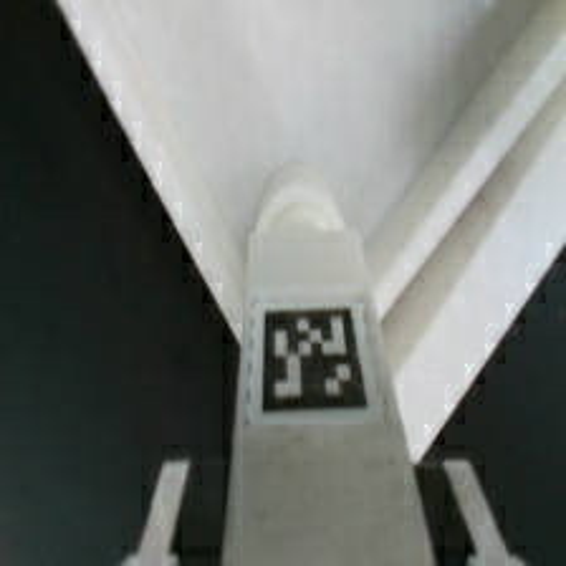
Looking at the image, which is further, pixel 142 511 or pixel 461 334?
pixel 142 511

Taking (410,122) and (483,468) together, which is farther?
(483,468)

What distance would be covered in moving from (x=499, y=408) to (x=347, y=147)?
0.10 m

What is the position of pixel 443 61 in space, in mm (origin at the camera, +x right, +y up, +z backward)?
(59, 46, -152)

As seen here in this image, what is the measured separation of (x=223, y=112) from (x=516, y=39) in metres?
0.11

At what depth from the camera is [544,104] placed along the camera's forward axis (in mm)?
130

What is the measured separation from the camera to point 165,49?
147 mm

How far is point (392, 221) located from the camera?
0.514ft

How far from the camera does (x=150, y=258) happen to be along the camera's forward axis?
0.16 meters

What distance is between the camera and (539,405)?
17.8 cm

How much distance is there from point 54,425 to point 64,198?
0.186 feet

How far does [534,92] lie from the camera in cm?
13.0

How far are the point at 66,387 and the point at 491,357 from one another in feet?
0.59

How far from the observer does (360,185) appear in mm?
158

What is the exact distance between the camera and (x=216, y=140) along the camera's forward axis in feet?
0.50

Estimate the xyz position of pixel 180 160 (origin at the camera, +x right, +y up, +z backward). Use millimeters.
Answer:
(-37, 23, -138)

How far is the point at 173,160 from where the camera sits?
0.13 meters

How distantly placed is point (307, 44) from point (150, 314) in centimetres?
8.7

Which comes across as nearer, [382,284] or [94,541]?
[382,284]

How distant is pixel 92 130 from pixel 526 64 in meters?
0.16

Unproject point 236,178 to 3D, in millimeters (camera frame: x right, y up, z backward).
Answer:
(-20, 22, -156)
